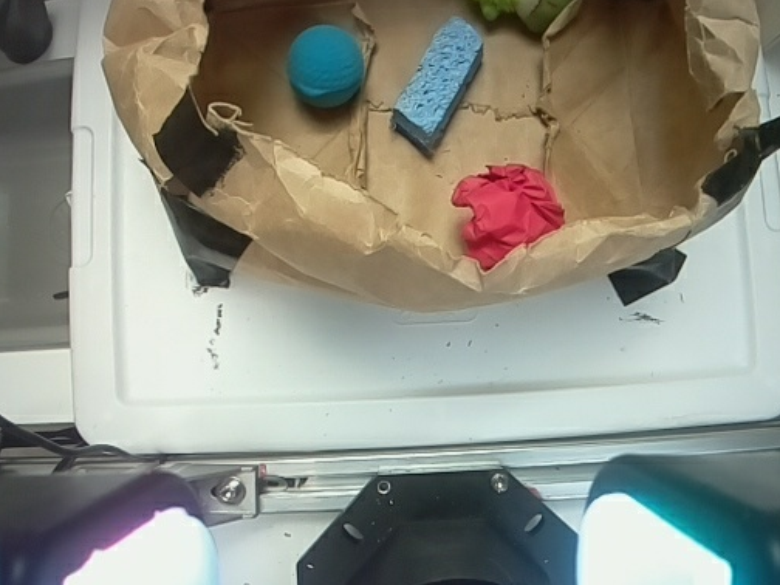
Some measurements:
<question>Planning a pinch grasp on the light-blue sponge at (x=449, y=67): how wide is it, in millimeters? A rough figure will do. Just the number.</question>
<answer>27</answer>
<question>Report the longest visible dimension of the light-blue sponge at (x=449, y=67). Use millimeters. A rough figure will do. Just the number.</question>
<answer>70</answer>
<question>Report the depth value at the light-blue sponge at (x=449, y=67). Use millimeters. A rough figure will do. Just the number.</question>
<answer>273</answer>
